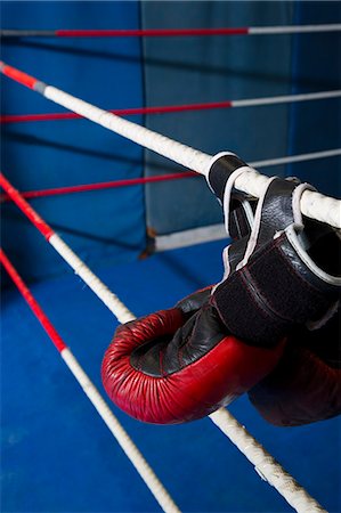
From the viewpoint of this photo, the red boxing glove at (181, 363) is 916 millimeters away.
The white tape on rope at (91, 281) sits 1267 millimeters from the camera.
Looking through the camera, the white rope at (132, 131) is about 1074 millimeters away.
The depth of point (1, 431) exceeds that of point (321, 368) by 839 millimeters.
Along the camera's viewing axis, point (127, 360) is 973 millimeters out.
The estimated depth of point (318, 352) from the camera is 993 millimeters.
